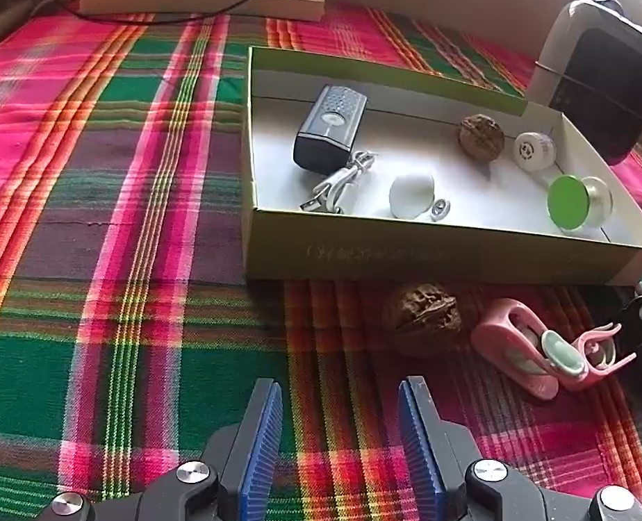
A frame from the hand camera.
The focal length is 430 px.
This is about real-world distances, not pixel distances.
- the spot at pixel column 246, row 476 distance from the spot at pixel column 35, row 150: 20.7 cm
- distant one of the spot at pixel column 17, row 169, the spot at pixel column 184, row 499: the spot at pixel column 17, row 169
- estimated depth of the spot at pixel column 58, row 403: 11.5 cm
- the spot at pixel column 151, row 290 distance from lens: 15.1 cm
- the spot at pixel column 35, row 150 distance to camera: 18.9 cm
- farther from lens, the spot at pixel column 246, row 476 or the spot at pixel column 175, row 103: the spot at pixel column 175, row 103
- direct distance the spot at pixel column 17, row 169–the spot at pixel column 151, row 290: 11.4 cm
